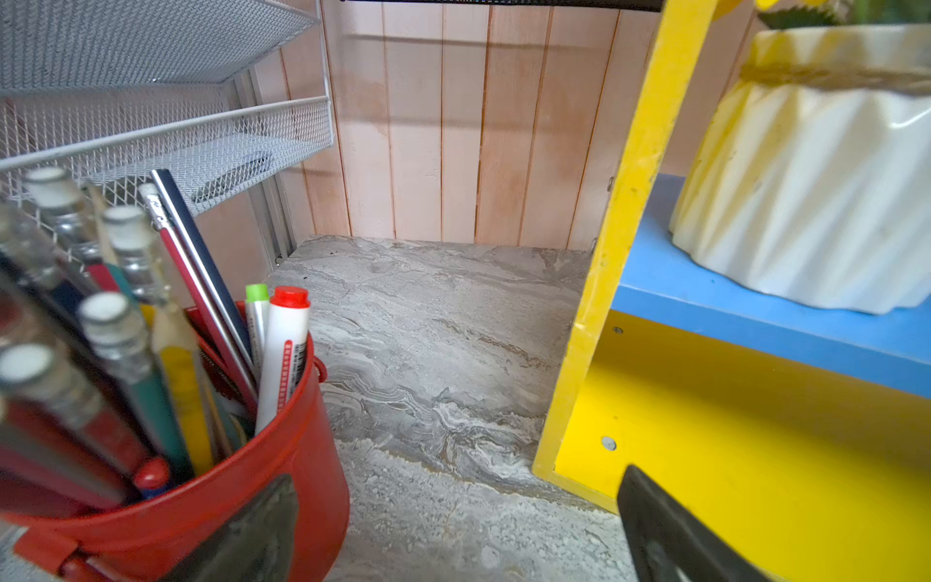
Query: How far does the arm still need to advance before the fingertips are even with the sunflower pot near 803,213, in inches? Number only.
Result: 2.0
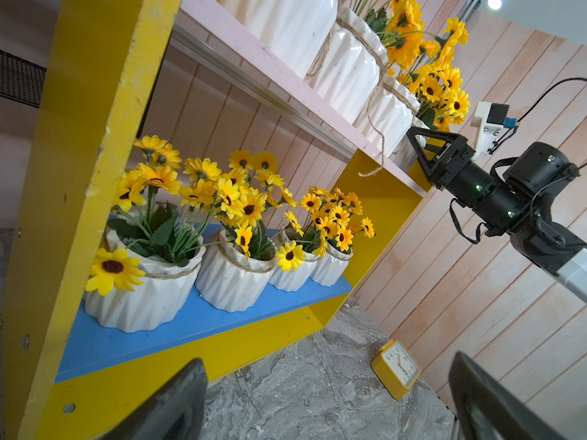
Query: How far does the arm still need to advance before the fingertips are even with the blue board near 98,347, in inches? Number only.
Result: 3.3
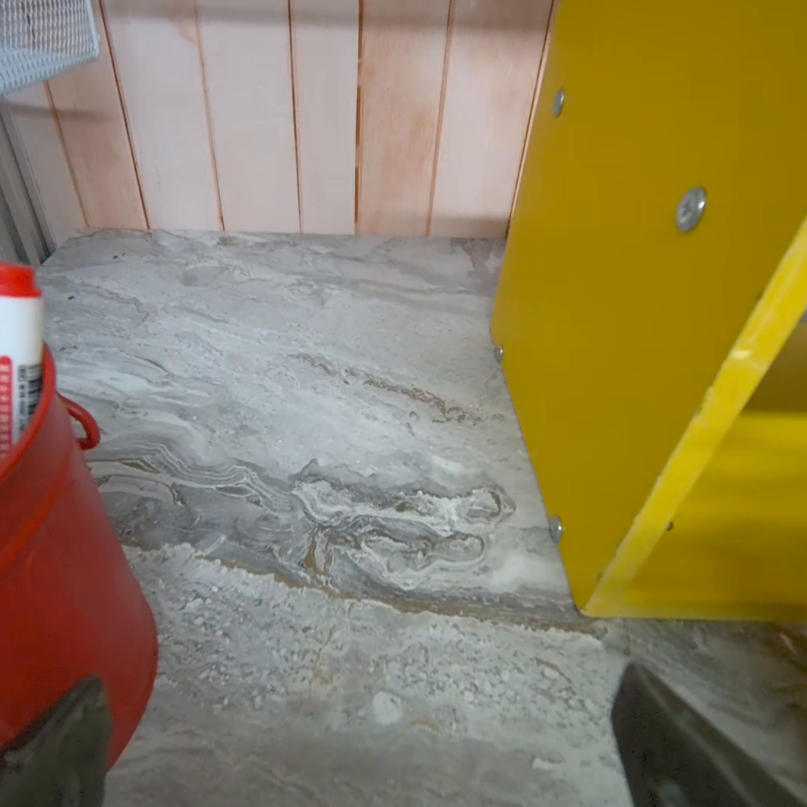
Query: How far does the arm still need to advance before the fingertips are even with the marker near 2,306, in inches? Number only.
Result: 1.8
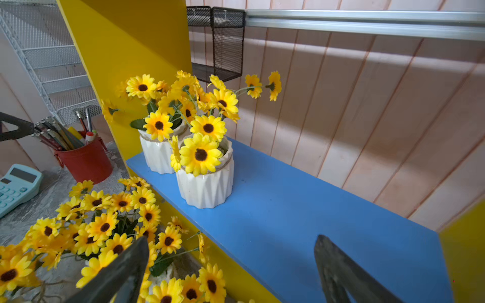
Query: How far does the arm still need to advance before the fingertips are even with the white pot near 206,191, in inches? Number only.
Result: 5.1
